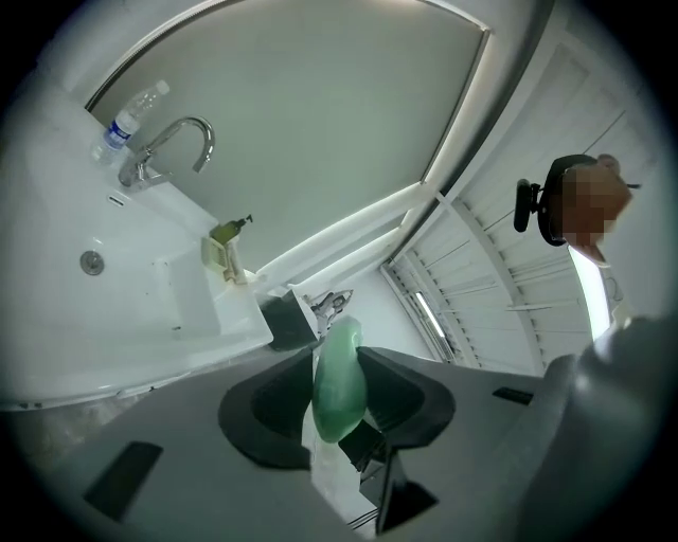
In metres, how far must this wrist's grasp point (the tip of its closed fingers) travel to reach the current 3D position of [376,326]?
4.20

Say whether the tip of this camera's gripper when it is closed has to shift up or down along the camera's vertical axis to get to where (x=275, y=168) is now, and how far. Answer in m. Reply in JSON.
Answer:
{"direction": "up", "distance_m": 0.558}

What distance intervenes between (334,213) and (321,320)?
199.3cm

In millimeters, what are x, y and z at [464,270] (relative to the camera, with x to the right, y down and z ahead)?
(1948, -2, 2064)

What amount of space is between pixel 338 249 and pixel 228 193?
1113mm

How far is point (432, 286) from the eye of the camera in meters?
2.88

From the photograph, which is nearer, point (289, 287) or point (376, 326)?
point (289, 287)

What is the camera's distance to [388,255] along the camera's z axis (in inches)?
144.01

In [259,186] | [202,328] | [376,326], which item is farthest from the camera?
[376,326]

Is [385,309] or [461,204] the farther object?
[385,309]

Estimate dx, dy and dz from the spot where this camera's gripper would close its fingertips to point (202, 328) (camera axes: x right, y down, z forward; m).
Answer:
(-0.323, 0.084, 0.191)

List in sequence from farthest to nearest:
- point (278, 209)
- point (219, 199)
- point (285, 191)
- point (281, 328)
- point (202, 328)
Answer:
point (281, 328) → point (278, 209) → point (285, 191) → point (219, 199) → point (202, 328)

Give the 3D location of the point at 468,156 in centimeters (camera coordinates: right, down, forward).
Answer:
(128.3, -111.5, 109.1)

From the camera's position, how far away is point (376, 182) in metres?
1.22

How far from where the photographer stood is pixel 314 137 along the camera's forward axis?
62.8 cm

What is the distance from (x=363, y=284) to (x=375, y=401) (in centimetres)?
421.4

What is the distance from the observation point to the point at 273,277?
1.39 meters

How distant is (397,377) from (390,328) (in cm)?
432.8

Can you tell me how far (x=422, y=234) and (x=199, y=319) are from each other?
2.74 m

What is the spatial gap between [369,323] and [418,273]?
182.6 centimetres

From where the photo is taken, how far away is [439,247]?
7.775ft

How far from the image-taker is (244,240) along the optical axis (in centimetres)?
100.2

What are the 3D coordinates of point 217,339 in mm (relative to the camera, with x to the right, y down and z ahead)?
(-290, 168, 322)

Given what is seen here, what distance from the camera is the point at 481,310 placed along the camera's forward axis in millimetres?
2014

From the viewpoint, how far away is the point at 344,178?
100.7 centimetres

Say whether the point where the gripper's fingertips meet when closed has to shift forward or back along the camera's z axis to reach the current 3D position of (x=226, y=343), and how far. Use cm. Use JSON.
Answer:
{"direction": "forward", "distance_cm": 22.9}

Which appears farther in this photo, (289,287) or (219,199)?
(289,287)
